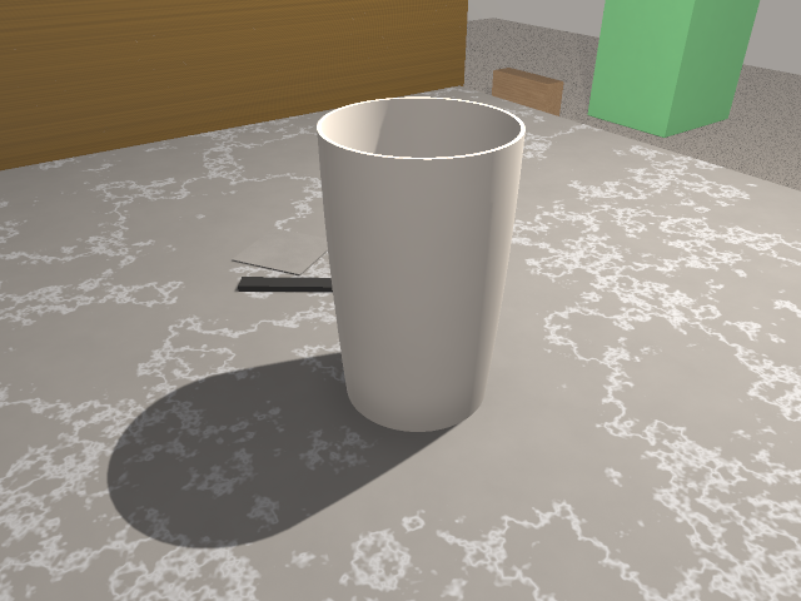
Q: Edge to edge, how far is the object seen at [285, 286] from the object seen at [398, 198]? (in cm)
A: 10.6
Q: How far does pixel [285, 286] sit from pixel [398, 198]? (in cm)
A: 31.2
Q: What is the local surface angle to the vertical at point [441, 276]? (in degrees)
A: 2
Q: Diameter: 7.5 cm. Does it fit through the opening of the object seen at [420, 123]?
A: Yes
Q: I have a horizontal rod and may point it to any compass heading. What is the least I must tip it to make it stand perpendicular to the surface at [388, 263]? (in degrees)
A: 2
